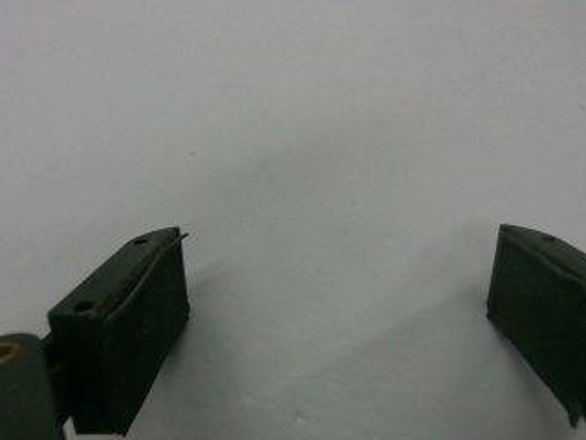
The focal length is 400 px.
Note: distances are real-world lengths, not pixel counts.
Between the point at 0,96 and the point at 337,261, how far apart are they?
12.9 centimetres

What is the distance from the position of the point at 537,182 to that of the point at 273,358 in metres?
0.094

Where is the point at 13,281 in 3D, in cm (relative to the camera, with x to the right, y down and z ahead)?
(-7.4, 1.6, 10.7)

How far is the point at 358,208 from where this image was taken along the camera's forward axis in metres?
0.115

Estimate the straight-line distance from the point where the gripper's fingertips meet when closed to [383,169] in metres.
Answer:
0.028

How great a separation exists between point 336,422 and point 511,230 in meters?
0.057

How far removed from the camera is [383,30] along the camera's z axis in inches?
6.07

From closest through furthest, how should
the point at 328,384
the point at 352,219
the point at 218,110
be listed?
the point at 328,384, the point at 352,219, the point at 218,110

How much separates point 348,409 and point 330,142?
78 millimetres

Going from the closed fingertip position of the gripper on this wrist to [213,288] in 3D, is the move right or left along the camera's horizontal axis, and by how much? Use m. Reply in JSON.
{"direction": "left", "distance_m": 0.035}

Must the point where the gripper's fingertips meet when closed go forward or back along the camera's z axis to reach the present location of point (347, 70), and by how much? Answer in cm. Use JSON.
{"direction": "forward", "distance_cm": 3.0}

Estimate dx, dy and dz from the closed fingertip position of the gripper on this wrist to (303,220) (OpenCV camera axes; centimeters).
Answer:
(-1.1, -0.7, 0.0)

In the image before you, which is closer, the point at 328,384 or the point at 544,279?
the point at 544,279

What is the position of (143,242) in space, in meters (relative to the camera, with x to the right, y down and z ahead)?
(-0.030, 0.005, 0.081)

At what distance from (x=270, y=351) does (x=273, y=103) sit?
0.268 feet

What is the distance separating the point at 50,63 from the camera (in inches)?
5.82

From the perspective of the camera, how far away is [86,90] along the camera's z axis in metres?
0.141

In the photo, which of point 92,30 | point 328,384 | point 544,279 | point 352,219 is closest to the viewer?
point 544,279

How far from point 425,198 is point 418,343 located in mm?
43

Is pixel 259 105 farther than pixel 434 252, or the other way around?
pixel 259 105

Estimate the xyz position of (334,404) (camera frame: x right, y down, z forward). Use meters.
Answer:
(0.009, 0.042, 0.090)

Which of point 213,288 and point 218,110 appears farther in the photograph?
point 218,110

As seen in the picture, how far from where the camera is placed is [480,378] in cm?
9.2

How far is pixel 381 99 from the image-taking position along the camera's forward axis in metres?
0.136

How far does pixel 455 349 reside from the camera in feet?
0.312

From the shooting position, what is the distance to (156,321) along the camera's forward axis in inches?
2.95

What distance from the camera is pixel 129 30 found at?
157mm
